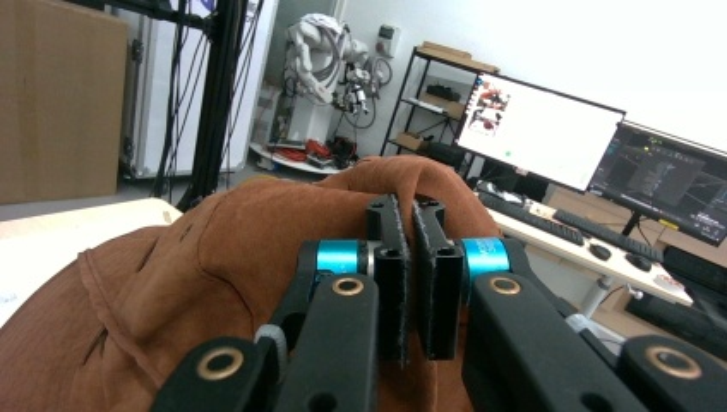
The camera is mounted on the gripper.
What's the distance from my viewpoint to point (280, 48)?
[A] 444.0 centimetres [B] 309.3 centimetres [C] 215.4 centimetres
B
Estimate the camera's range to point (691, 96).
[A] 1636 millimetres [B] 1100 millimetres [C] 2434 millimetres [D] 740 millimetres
C
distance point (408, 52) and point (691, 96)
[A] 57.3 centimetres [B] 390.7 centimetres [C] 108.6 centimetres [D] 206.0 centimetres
D
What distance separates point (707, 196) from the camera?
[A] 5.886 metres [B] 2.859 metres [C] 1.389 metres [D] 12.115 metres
C
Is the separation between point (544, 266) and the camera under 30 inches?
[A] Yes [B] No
B
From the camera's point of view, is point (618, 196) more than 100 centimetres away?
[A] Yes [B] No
A
